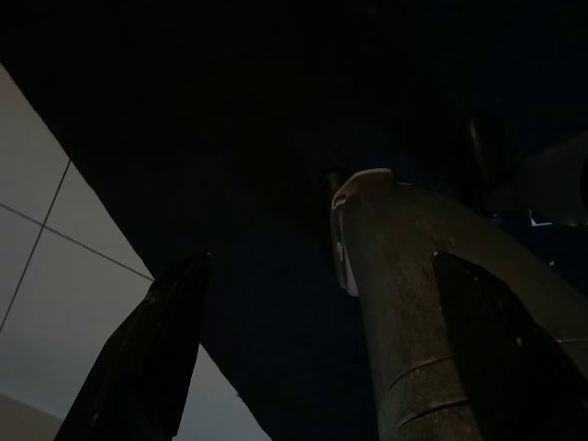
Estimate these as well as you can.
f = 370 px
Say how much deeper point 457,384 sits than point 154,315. ~2.1 cm.
